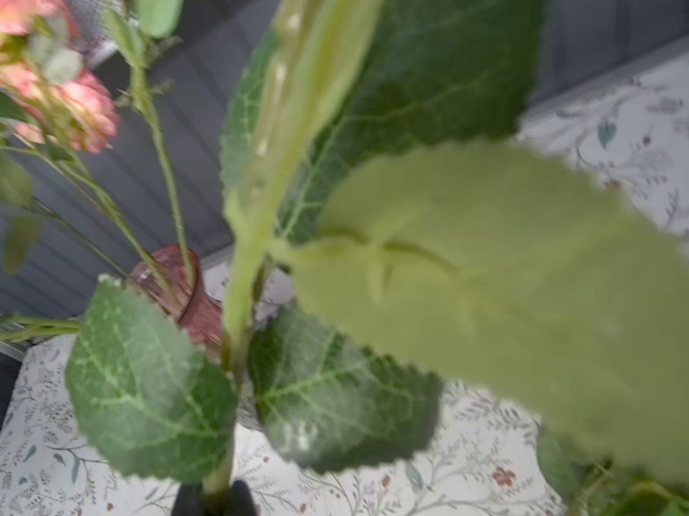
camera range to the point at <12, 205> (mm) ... 296
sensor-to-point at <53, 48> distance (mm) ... 263
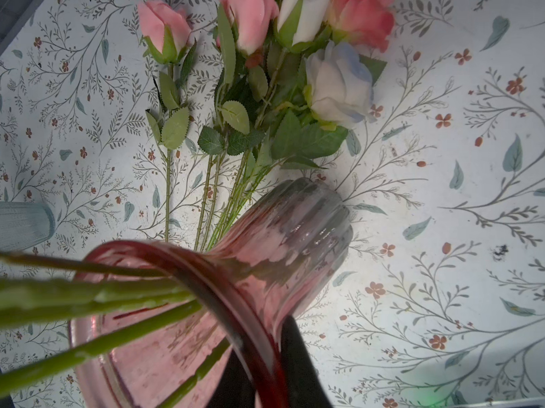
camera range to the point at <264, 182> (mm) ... 287
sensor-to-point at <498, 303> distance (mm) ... 229
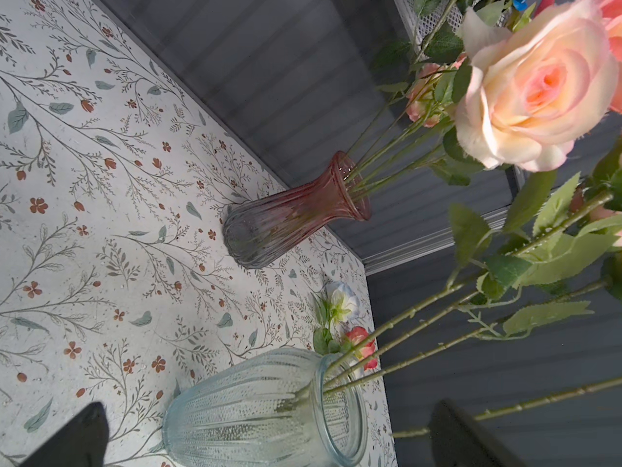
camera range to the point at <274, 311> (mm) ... 568
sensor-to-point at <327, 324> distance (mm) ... 710
